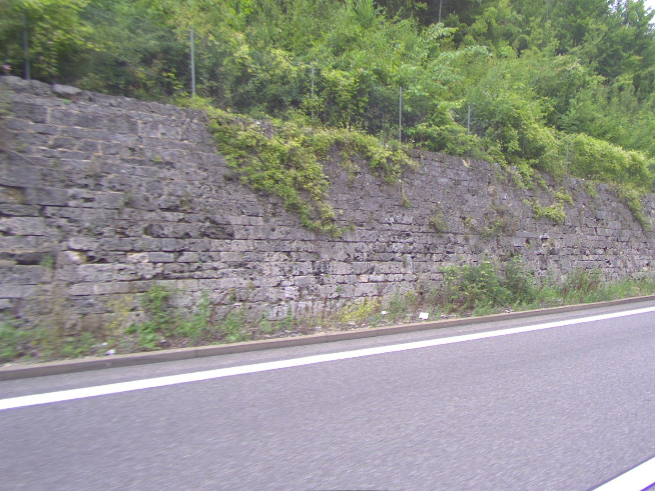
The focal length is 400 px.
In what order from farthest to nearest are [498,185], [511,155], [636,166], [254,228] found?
[636,166] > [511,155] > [498,185] > [254,228]

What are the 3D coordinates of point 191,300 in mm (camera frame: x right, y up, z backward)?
(-2160, -851, -6622)

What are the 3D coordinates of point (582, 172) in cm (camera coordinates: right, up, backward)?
(965, 268, -1466)

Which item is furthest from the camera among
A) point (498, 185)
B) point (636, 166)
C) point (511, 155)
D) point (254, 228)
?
point (636, 166)

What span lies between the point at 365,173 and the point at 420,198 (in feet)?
5.15

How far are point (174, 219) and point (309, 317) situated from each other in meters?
2.80

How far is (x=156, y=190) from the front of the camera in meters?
6.86

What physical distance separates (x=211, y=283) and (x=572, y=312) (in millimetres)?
8060

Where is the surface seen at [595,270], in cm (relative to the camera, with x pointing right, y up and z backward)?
(856, -76, -1229)

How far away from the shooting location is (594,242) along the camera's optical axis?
13.0 m

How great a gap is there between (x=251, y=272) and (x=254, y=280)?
153 mm

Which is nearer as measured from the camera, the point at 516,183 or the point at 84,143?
the point at 84,143

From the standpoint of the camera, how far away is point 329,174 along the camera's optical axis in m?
8.41

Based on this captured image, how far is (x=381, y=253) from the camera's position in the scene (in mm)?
8639

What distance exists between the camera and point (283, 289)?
7.41m

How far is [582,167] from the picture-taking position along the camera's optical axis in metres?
14.4

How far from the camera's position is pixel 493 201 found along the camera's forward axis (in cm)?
1086

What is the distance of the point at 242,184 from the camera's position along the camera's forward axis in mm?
7561

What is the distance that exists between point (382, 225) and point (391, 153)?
182 centimetres

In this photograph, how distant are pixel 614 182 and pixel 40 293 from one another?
18722 mm

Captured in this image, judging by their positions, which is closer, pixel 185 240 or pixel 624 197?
pixel 185 240

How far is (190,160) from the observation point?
724 cm

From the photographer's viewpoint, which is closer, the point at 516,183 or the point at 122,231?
the point at 122,231
